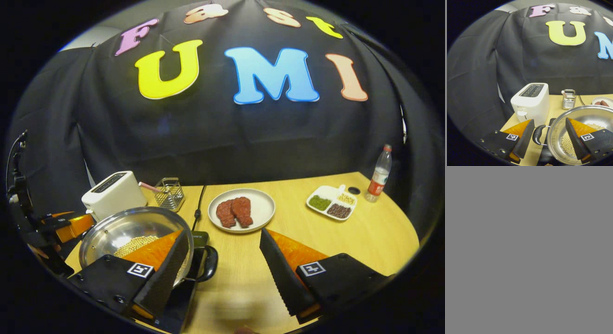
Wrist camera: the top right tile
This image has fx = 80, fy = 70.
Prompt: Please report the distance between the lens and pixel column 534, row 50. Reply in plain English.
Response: In camera coordinates, pixel column 534, row 50 has a depth of 21.5 inches.

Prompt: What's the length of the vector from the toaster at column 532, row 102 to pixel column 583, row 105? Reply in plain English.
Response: In the real scene, the toaster at column 532, row 102 and pixel column 583, row 105 are separated by 15.0 inches, point to point.

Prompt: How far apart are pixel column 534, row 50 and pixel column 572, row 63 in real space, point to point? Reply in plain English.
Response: The straight-line distance between pixel column 534, row 50 and pixel column 572, row 63 is 12.8 inches.

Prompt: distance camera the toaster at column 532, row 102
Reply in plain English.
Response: The distance from the camera to the toaster at column 532, row 102 is 9.5 inches.

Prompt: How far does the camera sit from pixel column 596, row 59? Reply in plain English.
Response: Looking through the camera, pixel column 596, row 59 is about 15.1 inches away.

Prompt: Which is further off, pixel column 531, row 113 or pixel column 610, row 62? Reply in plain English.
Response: Of the two, pixel column 531, row 113 and pixel column 610, row 62, the farther is pixel column 610, row 62.

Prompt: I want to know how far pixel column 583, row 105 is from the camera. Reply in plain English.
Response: The camera depth at pixel column 583, row 105 is 14.8 inches.

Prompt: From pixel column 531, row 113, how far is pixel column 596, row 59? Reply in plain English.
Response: Pixel column 531, row 113 and pixel column 596, row 59 sit about 25.0 inches from each other.

